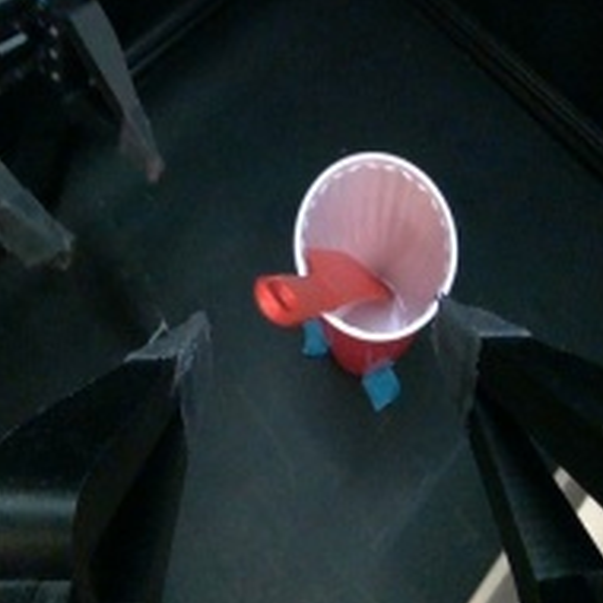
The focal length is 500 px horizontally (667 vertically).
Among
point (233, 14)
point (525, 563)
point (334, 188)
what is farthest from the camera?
point (233, 14)

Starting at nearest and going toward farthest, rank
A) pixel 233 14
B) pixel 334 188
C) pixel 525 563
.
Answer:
pixel 525 563 → pixel 334 188 → pixel 233 14

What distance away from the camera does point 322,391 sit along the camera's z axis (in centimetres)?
39.8

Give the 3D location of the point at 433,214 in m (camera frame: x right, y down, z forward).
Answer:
(0.087, -0.044, 0.330)

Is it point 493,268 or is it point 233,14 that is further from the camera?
point 233,14

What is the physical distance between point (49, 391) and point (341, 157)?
0.979ft

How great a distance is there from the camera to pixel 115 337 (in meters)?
0.42

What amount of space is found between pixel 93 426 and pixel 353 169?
272 mm

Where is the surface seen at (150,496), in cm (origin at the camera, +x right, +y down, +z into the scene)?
(-3.4, 3.3, 11.4)

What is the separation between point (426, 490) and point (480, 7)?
36.1cm

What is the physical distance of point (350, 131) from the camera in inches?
19.06

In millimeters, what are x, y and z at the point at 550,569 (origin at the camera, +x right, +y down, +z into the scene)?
(51, 41, 104)

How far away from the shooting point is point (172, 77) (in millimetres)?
518

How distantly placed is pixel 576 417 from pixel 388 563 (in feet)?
0.98

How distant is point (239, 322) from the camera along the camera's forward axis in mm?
421

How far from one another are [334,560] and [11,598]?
31.2cm

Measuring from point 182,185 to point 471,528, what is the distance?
1.081ft

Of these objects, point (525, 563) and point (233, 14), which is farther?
point (233, 14)

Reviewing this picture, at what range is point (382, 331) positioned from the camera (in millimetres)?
403

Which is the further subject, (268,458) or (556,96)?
(556,96)

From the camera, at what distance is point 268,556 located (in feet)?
1.18

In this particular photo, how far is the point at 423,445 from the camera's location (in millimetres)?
381

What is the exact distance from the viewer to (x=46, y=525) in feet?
0.23
